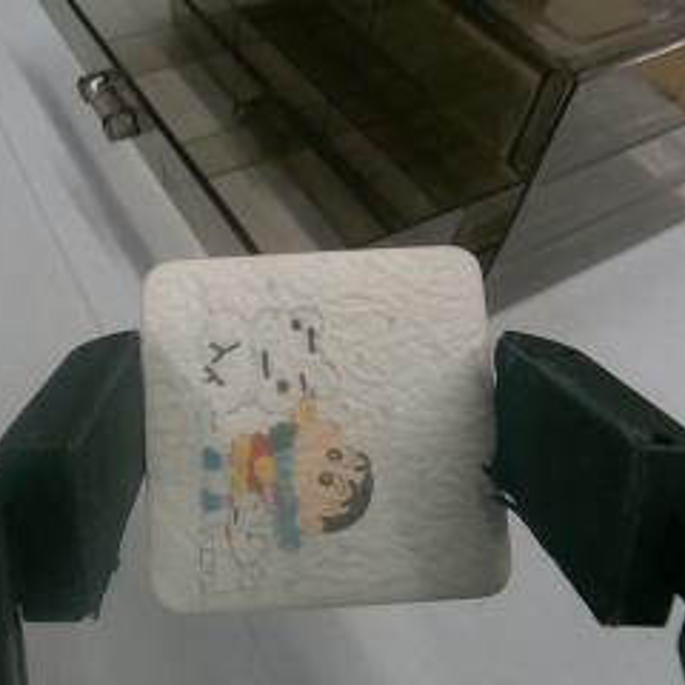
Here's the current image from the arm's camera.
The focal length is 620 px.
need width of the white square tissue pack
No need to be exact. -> 48 millimeters
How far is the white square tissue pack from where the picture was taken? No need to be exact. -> 87 millimeters
